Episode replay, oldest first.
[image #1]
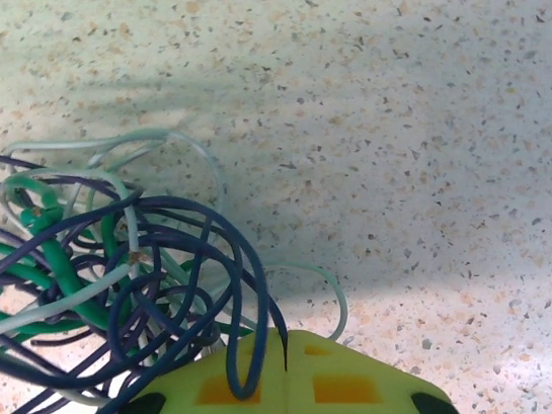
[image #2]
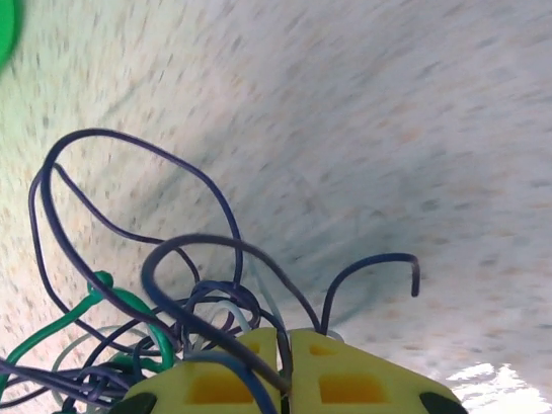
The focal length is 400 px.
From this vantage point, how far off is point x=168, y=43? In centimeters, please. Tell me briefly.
15.3 cm from the camera.
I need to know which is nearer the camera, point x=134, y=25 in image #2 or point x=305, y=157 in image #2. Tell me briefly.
Point x=305, y=157 in image #2, I think.
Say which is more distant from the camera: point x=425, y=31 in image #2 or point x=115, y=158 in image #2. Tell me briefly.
It would be point x=115, y=158 in image #2.
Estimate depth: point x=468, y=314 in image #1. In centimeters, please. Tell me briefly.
Its depth is about 14.1 cm.
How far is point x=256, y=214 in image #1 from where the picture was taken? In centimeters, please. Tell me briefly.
Somewhere near 13.7 cm.
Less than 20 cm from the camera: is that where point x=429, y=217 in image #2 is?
yes
